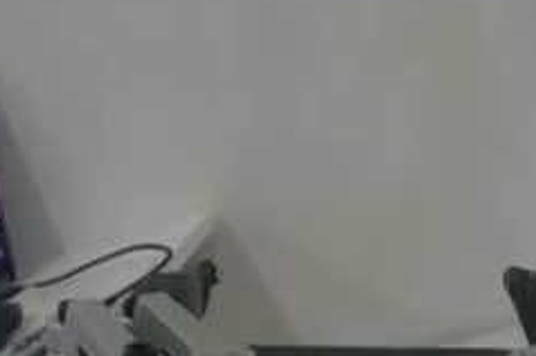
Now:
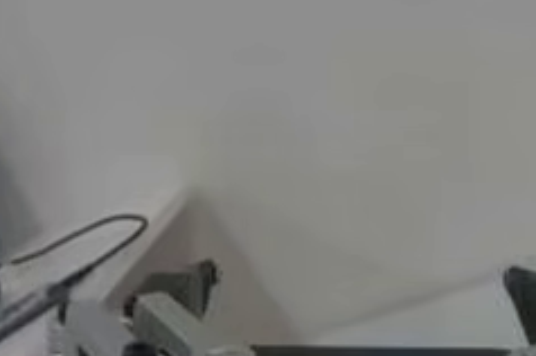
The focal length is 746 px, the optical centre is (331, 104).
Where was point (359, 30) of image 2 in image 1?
[391, 68]
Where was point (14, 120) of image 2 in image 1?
[43, 141]
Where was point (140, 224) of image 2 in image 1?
[165, 254]
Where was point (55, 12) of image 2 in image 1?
[89, 36]
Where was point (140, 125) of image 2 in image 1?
[168, 151]
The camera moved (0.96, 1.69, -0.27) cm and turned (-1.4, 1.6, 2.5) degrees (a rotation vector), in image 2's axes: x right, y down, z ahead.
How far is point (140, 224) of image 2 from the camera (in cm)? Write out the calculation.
Same point in image 1: (165, 254)
Lens distortion: small
Without the rotation = (165, 254) rotated by (1.4, -1.6, -2.5) degrees = (150, 244)
Shift in y = 244 − 224 = 20 px
Pixels from centre = 244 − 104 = 140 px
Depth = (focal length × move down − pixels from centre × move ahead) ÷ shift = (746 × 1.69 − 140 × (-0.27)) ÷ 20 = (1260.74 − (-37.8)) ÷ 20 = 1298.54 ÷ 20 = 64.9 cm
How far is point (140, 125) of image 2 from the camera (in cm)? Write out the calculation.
Same point in image 1: (168, 151)
Lens distortion: small
Without the rotation = (168, 151) rotated by (1.4, -1.6, -2.5) degrees = (148, 141)
Shift in y = 141 − 125 = 16 px
Pixels from centre = 141 − 104 = 37 px
Depth = (focal length × move down − pixels from centre × move ahead) ÷ shift = (746 × 1.69 − 37 × (-0.27)) ÷ 16 = (1260.74 − (-9.99)) ÷ 16 = 1270.73 ÷ 16 = 79.4 cm
